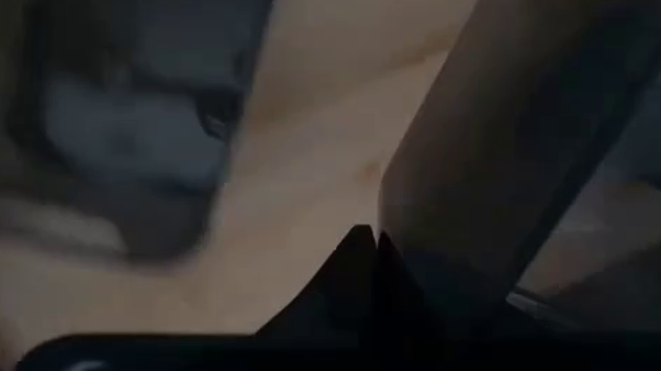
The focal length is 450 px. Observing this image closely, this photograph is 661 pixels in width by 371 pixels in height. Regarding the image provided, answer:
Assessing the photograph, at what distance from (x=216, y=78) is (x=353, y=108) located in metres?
0.09

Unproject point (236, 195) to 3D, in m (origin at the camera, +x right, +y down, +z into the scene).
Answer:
(-0.060, 0.006, 0.289)

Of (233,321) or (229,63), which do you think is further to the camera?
(233,321)

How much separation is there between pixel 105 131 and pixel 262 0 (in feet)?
0.40

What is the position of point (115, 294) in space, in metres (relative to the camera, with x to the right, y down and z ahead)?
(-0.138, 0.070, 0.294)

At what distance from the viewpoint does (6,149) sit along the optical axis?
26.1 cm

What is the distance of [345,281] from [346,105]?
0.22 metres

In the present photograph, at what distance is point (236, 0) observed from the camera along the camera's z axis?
258mm

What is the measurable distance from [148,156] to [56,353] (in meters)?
0.26

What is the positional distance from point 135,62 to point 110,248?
0.383 feet

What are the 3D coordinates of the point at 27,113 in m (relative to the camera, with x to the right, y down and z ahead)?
(-0.173, -0.041, 0.257)

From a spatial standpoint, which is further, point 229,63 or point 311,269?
point 311,269

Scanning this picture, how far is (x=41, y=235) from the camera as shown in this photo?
27.7 cm

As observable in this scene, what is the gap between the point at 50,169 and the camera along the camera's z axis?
0.27m

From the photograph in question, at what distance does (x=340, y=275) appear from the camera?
78 mm

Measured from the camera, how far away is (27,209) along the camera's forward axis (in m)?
0.27

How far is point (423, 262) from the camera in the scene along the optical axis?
0.08 metres

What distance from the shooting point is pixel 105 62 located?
25.7 cm

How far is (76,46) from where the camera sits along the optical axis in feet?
0.83

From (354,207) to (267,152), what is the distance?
6.8 centimetres
